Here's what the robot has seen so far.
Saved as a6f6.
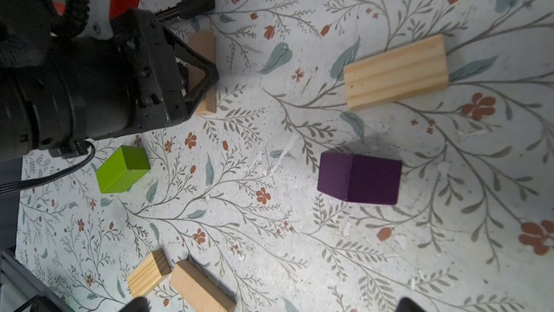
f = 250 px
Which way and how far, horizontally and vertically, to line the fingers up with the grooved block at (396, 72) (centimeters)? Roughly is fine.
right: 8 / up: 7
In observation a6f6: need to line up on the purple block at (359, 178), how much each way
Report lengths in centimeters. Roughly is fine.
right: 6 / up: 1
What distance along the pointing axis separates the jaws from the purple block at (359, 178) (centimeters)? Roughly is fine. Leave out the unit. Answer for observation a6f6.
8
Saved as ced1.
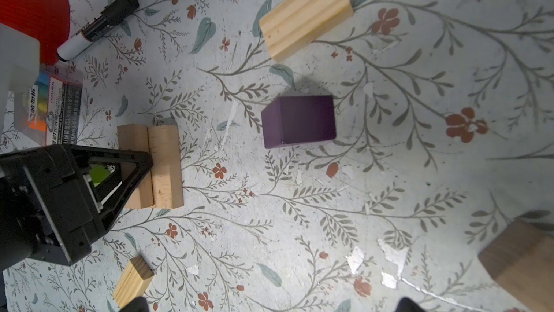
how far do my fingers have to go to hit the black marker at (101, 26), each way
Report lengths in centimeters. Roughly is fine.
left: 18 / up: 10 / forward: 24
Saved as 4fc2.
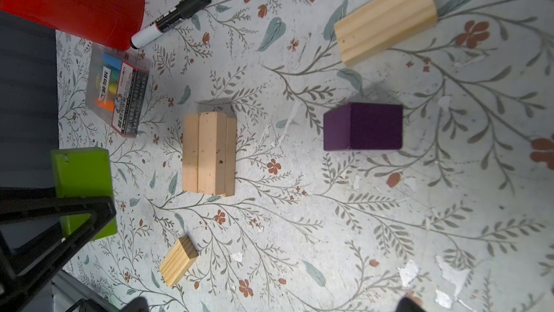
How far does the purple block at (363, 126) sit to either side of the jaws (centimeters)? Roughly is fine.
right: 6
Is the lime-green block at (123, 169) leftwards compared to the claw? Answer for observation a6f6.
Yep.
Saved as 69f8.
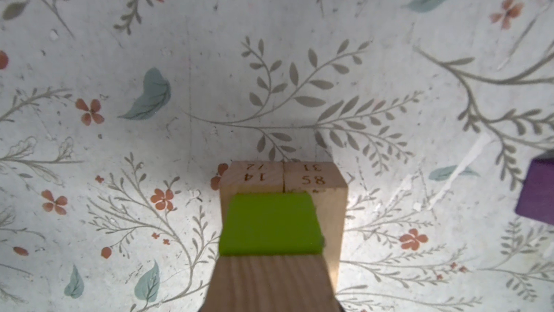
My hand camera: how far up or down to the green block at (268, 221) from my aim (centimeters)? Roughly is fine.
up: 4
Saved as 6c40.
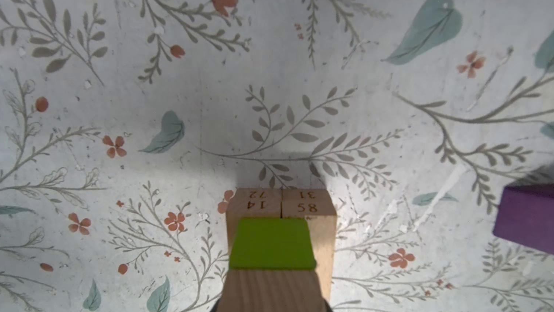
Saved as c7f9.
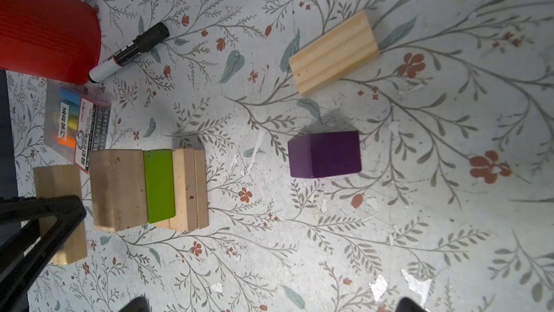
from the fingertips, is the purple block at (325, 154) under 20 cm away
Yep.
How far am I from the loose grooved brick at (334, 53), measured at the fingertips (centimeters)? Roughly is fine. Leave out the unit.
16
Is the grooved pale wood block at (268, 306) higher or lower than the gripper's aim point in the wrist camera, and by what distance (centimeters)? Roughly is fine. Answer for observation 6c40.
up: 3
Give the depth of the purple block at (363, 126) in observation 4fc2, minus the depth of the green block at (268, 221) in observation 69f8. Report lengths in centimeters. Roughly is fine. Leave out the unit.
9
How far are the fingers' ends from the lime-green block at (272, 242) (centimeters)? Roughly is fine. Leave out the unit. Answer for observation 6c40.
3
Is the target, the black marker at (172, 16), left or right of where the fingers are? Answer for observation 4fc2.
left
